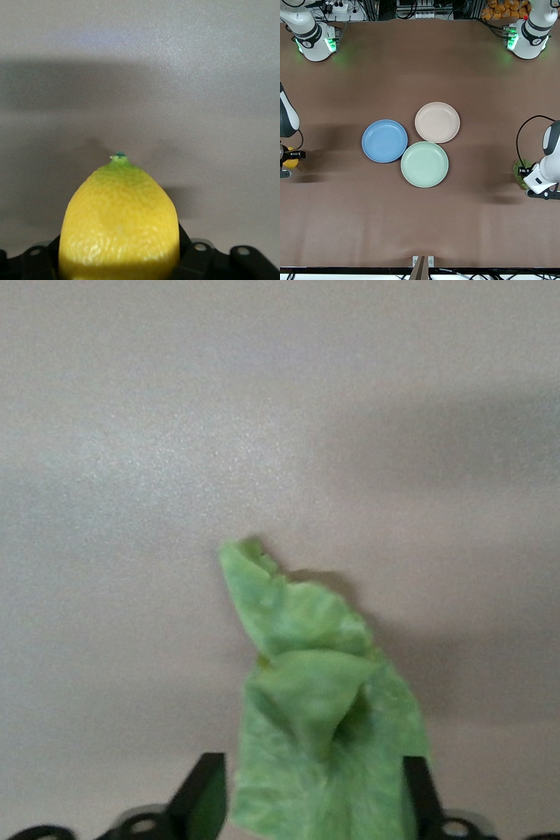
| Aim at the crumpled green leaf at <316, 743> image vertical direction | up |
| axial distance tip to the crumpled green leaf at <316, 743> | 1.7 cm |
